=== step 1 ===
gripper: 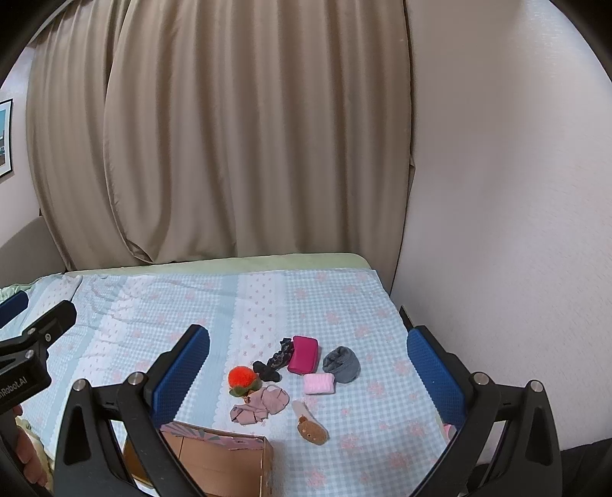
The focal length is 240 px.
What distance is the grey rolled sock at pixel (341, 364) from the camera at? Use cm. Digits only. 51.6
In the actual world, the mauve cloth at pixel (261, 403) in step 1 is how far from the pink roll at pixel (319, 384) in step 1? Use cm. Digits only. 14.6
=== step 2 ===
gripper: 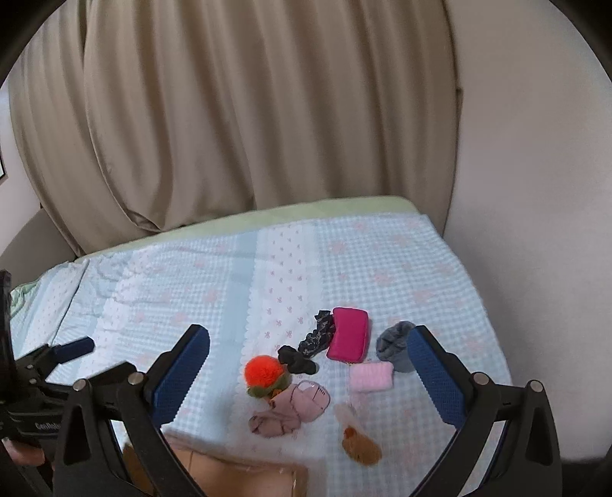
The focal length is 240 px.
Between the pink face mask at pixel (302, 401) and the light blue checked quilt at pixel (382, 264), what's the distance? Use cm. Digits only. 36.5
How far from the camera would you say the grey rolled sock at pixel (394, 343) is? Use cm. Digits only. 35.4
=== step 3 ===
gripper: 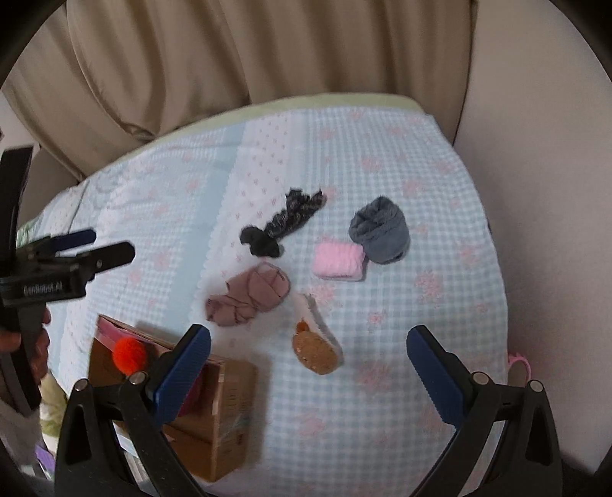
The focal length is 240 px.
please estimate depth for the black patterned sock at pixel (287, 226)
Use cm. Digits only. 38.5
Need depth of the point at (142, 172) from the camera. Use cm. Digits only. 62.9
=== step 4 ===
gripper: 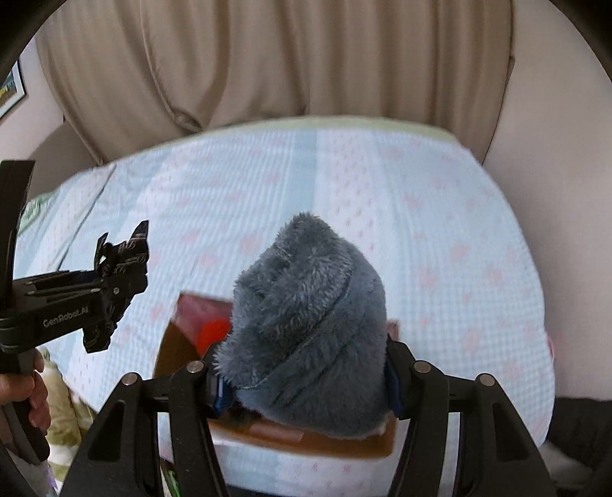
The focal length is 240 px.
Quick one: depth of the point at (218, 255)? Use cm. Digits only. 45.8
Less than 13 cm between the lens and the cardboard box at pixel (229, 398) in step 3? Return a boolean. false
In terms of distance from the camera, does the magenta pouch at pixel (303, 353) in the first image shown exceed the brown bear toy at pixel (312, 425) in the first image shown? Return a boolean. true
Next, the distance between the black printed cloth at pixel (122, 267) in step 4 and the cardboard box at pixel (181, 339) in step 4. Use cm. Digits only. 19.8
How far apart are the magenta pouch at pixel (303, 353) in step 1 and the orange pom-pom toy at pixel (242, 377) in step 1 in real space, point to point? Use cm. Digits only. 16.3
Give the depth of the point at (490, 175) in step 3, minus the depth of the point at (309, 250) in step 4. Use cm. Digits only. 38.4
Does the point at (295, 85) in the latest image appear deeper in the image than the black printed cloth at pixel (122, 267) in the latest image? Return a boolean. true
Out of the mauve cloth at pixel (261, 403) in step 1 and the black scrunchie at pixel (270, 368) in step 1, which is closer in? mauve cloth
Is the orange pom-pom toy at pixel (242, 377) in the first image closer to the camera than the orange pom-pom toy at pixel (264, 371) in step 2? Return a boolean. false
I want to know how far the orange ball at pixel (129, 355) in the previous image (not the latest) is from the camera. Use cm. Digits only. 29.4
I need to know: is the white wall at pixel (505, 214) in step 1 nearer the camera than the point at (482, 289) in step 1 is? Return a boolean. true
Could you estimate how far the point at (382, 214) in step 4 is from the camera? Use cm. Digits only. 47.1
